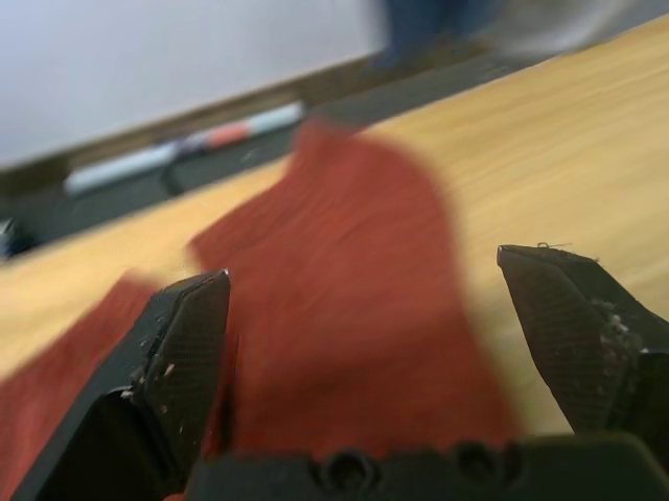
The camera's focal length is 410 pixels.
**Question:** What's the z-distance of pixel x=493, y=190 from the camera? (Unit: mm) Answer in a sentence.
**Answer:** Relative to the camera, pixel x=493, y=190 sits at a depth of 162 mm.

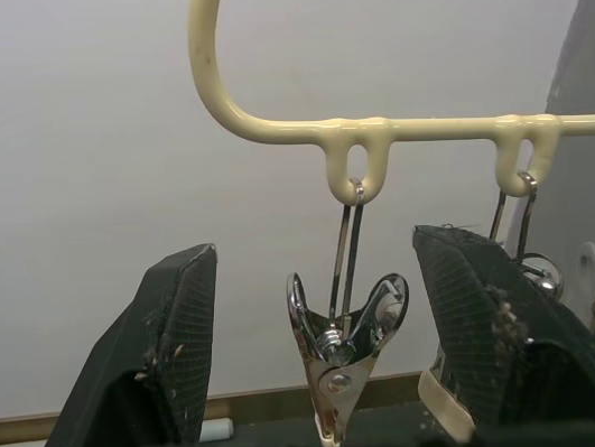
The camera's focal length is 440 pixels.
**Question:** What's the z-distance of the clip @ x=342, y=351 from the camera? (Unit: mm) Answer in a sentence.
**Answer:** Relative to the camera, the clip @ x=342, y=351 sits at a depth of 137 mm.

